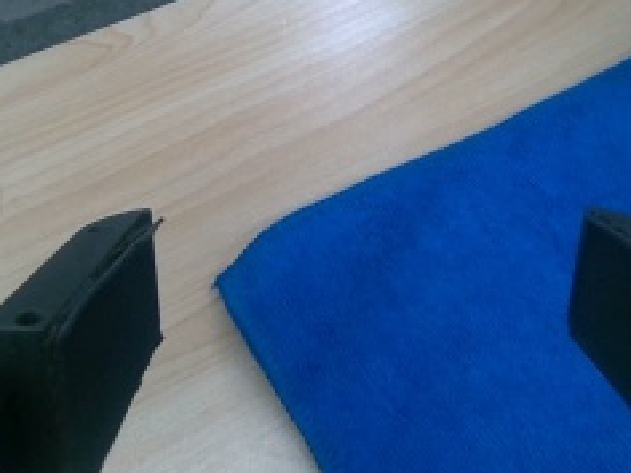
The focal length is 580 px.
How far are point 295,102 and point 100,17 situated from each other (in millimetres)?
1114

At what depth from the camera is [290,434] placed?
19.6cm

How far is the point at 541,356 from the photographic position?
20.9 cm

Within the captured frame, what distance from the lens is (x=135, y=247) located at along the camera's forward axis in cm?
8.7

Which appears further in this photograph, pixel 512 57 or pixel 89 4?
pixel 89 4

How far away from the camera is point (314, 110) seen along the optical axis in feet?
0.900

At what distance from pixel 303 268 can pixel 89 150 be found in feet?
0.399

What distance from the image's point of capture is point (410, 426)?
0.195 meters

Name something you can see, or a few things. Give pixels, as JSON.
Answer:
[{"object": "cloth", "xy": [568, 241]}]

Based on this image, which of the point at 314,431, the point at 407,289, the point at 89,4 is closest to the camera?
the point at 314,431

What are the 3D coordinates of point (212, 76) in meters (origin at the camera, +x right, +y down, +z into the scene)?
(-0.052, -0.081, 0.287)

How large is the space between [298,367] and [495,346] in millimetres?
72

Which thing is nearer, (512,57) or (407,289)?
(407,289)

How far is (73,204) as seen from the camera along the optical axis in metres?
0.246

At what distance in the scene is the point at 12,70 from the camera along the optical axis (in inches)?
11.42

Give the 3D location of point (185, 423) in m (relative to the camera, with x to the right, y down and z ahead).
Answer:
(-0.044, 0.063, 0.198)

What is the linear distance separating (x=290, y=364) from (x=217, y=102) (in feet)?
0.459

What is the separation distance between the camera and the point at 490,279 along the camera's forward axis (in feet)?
0.737
